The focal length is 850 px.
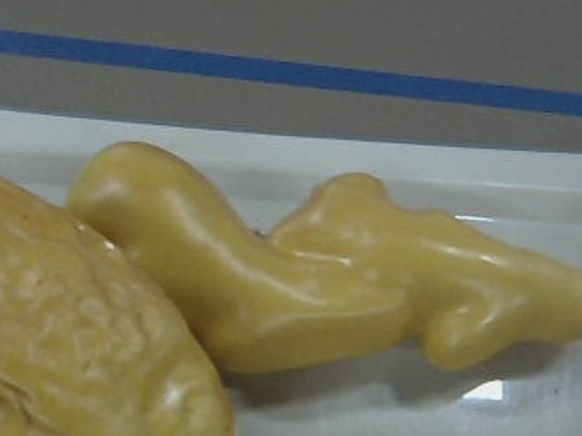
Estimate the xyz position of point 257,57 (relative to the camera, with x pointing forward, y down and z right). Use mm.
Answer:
(274, -51, -11)

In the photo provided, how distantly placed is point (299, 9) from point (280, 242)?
12.3 cm

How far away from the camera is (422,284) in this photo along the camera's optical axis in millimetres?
190

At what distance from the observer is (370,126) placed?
0.26 metres

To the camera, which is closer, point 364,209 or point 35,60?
point 364,209

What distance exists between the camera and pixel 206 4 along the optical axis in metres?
0.28

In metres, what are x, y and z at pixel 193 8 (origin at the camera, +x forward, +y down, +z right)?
(0.283, -0.069, -0.032)

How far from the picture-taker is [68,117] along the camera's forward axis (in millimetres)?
249

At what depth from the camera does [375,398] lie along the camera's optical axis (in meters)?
0.21

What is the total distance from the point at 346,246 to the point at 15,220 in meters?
0.07

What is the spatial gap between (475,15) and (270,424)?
0.17 metres

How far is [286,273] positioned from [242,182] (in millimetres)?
65

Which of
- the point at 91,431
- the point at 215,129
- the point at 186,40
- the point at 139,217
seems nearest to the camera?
the point at 91,431

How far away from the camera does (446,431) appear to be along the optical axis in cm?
20.6

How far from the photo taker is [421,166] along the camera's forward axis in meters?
0.25

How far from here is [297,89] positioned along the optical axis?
0.27 metres

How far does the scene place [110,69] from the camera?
263 millimetres

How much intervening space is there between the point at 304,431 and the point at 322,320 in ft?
0.12

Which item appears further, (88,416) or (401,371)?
(401,371)

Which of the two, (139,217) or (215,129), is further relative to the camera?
(215,129)

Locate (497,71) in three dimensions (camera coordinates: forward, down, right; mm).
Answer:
(282, -48, 67)

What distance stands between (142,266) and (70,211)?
0.071 feet

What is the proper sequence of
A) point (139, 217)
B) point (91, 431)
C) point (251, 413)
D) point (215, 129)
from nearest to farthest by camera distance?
point (91, 431) < point (139, 217) < point (251, 413) < point (215, 129)
